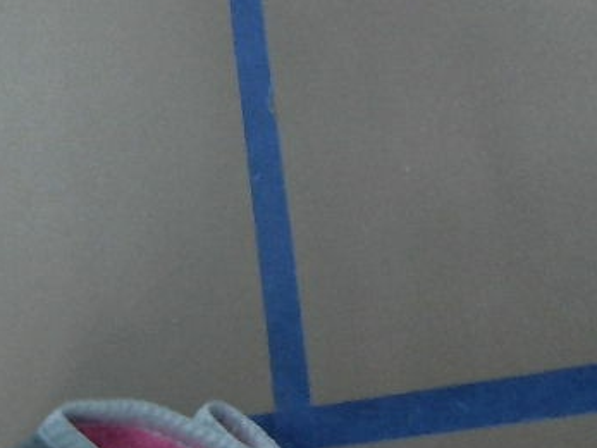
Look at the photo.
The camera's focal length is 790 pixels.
**Question:** From this vantage point, how far off is the point at (561, 364)?
**Answer:** It's about 17.5 centimetres away.

**Question:** Is it the case that the point at (107, 135) is closer to the camera than the point at (344, 199)?
**Answer:** no

**Question:** Please give distance of the point at (372, 102) from the point at (57, 329).
**Answer:** Approximately 11.1 centimetres.

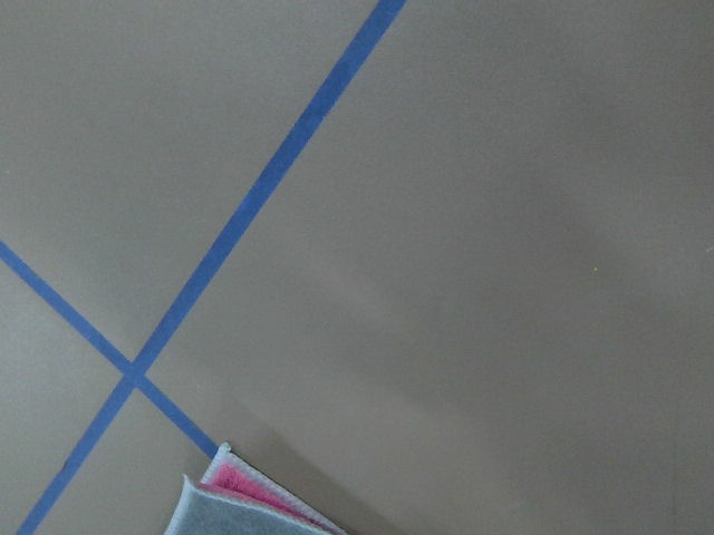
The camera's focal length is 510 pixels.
**Question:** From this vantage point, how far off is the point at (648, 52)?
**Answer:** It's about 19.8 centimetres away.

**Question:** Is it the case that the point at (697, 110) is closer to the camera than the point at (541, 370)?
**Answer:** yes

**Question:** Please give distance of the point at (541, 370) from the point at (199, 197).
**Answer:** Approximately 18.7 centimetres.

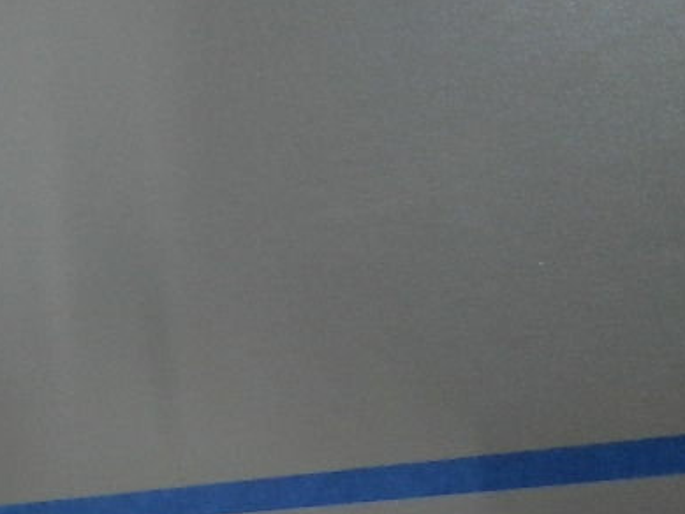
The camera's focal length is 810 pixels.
**Question:** From this vantage point, how far off is the point at (344, 416)?
**Answer:** It's about 24.7 centimetres away.

**Question:** Is it the case that the point at (427, 263) is closer to the camera than the point at (85, 76)?
**Answer:** yes

**Question:** Please give distance of the point at (427, 263) from the point at (590, 347).
**Answer:** Approximately 5.1 centimetres.

